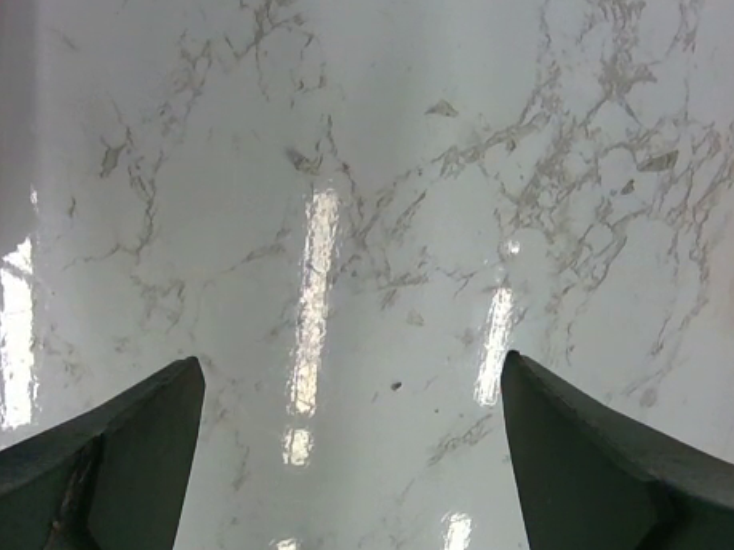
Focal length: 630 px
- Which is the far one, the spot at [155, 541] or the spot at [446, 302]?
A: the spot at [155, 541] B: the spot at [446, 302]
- B
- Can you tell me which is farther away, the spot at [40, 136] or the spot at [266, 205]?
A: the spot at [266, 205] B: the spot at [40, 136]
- A
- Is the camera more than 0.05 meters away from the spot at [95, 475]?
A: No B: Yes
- B
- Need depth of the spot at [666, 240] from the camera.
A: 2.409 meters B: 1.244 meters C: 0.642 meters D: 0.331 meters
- D
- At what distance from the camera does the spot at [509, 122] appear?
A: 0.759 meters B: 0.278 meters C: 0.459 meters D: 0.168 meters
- B
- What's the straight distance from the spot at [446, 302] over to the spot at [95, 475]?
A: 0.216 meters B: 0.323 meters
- A
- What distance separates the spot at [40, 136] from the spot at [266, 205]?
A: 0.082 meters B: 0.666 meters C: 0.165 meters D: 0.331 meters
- A
